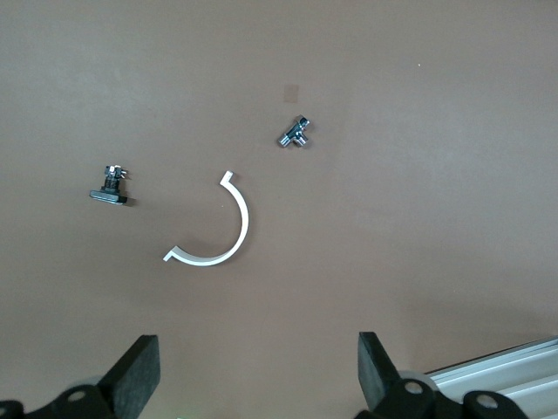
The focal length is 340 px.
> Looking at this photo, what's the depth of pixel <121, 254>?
24.2 inches.
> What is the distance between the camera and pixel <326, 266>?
23.9 inches.
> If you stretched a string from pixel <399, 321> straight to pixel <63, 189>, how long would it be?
25.8 inches.
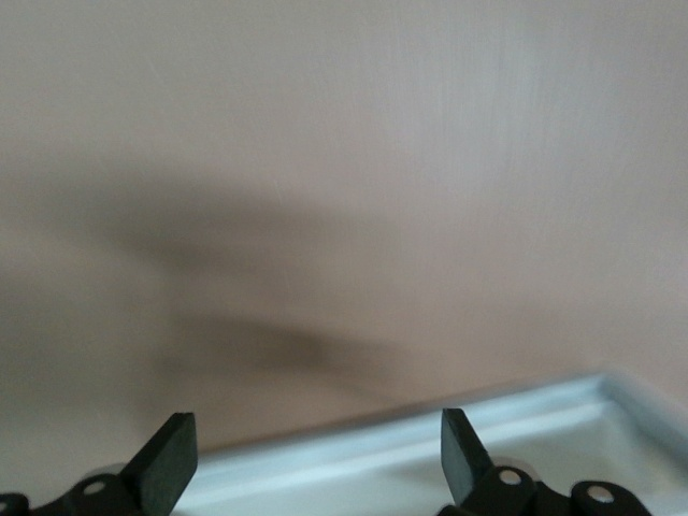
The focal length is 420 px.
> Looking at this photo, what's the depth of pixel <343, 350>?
9.1 inches.
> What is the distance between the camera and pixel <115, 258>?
8.5 inches.
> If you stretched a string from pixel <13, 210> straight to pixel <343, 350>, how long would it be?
7.2 inches.
